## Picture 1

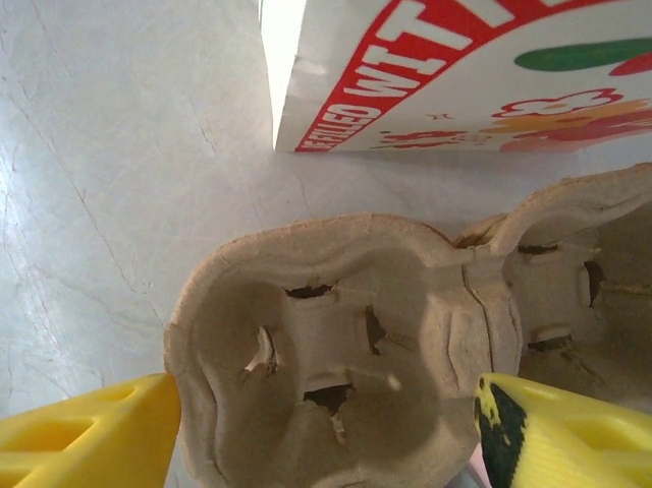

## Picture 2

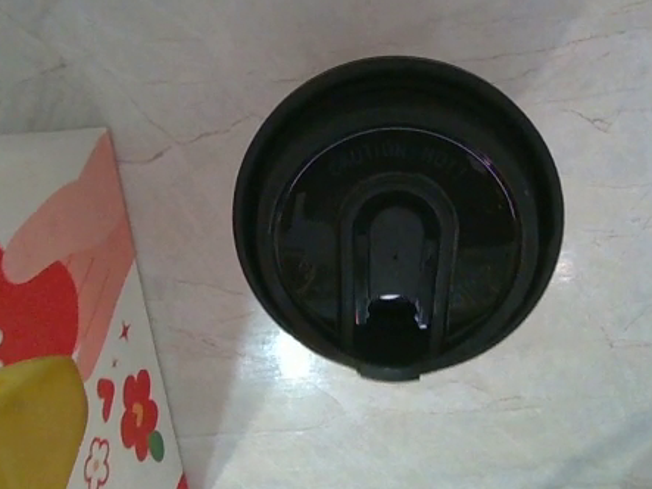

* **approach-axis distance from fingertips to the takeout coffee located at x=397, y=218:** 5 cm
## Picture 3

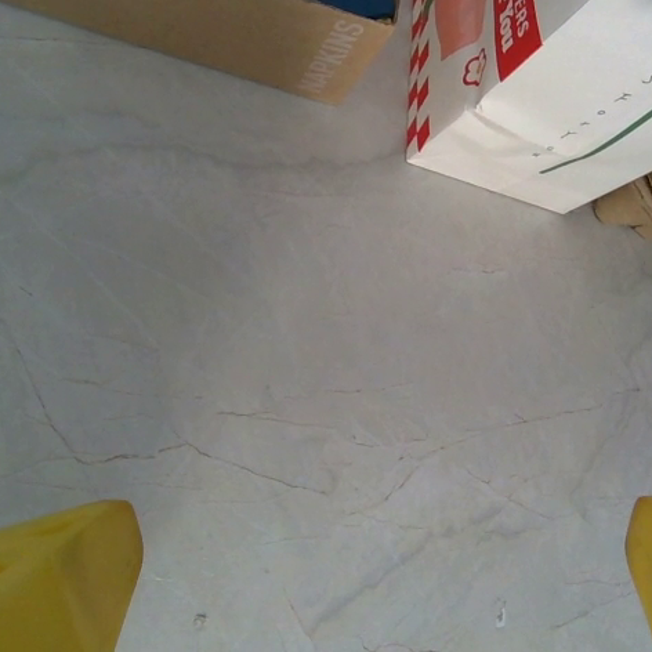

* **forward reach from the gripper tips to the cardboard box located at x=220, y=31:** 18 cm
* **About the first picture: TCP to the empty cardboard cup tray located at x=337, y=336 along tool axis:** 7 cm
